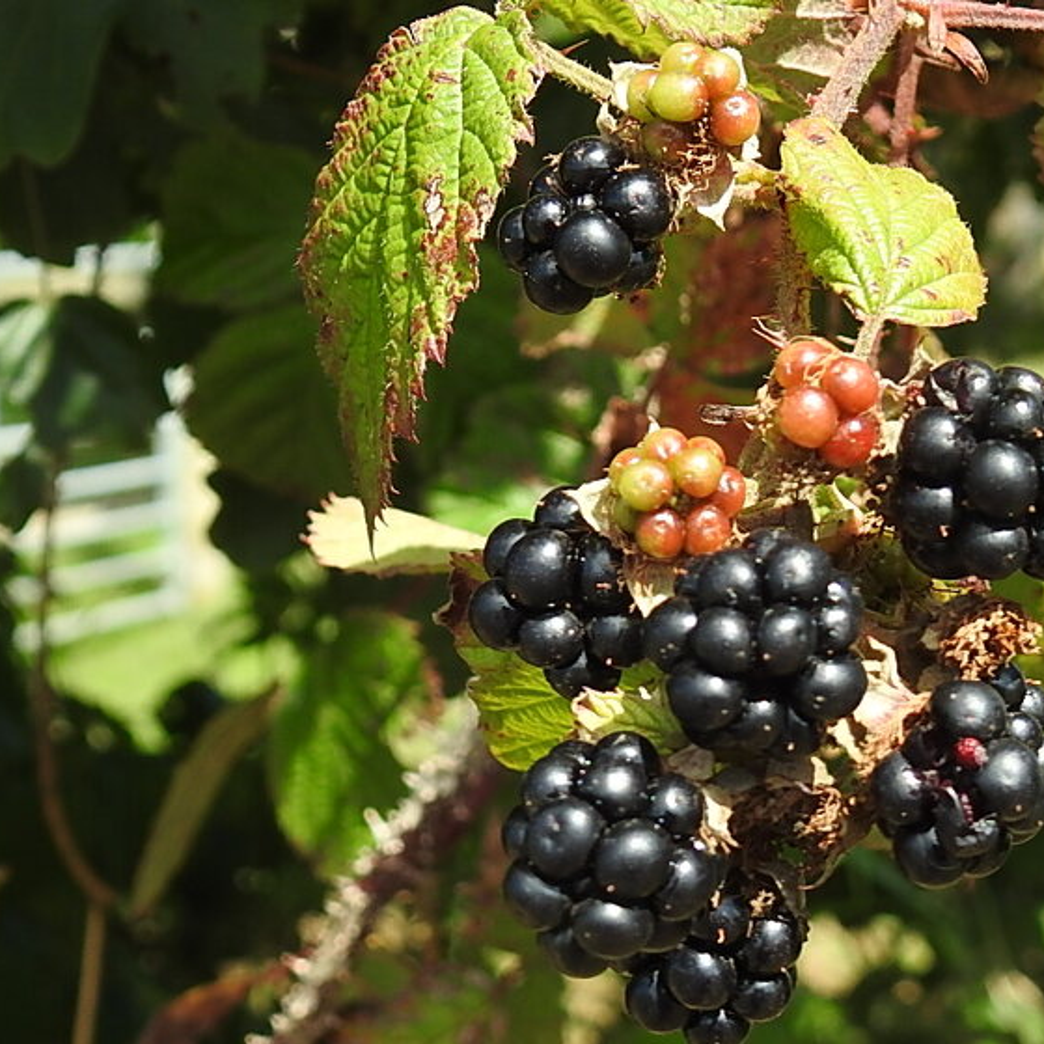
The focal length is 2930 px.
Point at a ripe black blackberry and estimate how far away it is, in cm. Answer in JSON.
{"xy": [606, 854], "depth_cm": 20.6}
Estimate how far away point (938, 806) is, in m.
0.211
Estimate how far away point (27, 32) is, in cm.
29.5
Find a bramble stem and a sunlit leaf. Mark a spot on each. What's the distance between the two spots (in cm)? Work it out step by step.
Bramble stem: at (319, 972), depth ≈ 30.5 cm
Sunlit leaf: at (879, 232), depth ≈ 21.4 cm
Gap across the image ≈ 8.3 cm
Depth gap = 30.5 − 21.4 = 9.1 cm
Distance = √(gap across the image² + depth gap²) = √(8.3² + 9.1²) = 12.3 cm
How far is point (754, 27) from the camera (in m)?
0.224
